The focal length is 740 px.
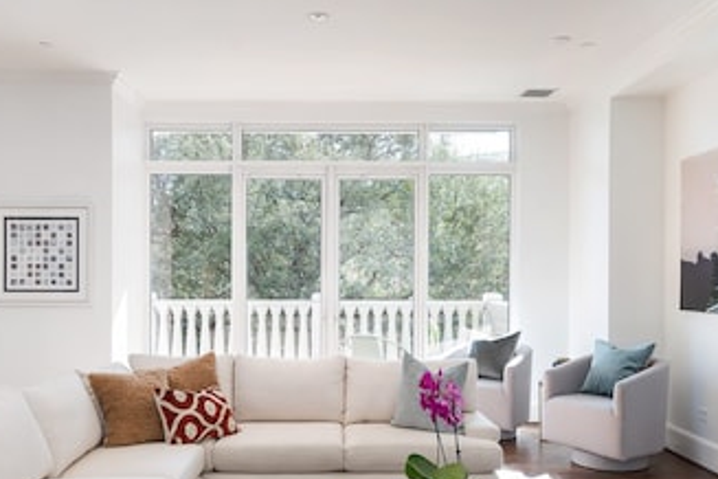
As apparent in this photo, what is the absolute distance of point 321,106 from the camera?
6.59 metres

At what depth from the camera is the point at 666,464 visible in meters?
4.99

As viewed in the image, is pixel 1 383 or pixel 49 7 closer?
pixel 49 7

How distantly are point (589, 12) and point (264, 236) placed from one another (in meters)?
3.30

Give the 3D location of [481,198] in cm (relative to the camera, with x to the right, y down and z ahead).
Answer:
(110, -35, 669)

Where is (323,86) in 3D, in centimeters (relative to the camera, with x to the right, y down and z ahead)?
(-28, -120, 603)

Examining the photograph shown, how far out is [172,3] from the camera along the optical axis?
4.20 m

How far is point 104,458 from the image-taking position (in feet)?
10.9

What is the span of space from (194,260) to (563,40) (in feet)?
11.5

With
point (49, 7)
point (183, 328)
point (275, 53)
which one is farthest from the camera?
point (183, 328)

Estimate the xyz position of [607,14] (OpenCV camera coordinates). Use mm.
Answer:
(1424, -1277, 4398)

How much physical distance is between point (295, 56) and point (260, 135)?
1.58 m

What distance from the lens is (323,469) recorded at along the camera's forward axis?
3.66 meters

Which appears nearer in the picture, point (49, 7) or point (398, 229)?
point (49, 7)

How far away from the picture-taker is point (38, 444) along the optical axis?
294 centimetres

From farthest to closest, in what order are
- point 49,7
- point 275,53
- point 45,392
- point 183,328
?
point 183,328 > point 275,53 > point 49,7 > point 45,392

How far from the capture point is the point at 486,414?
5505 millimetres

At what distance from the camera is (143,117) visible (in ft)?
21.6

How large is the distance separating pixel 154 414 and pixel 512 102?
14.0 feet

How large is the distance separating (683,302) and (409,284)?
2.27 meters

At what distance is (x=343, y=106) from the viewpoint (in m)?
6.59

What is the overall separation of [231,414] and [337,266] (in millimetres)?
2666

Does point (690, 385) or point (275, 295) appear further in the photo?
point (275, 295)
